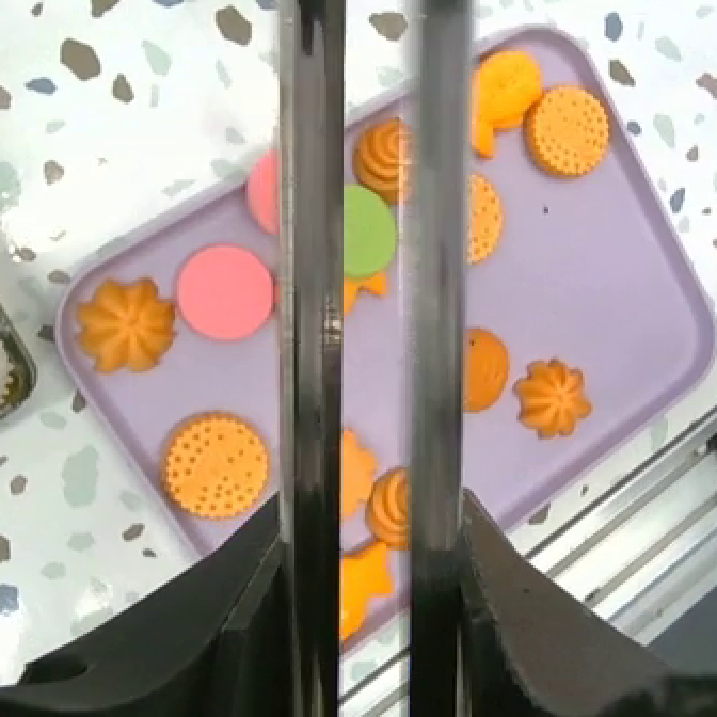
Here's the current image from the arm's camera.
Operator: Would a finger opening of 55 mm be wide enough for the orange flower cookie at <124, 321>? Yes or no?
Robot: yes
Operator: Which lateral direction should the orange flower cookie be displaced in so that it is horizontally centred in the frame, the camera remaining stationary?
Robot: right
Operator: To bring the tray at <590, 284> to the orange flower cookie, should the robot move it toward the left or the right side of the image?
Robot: left
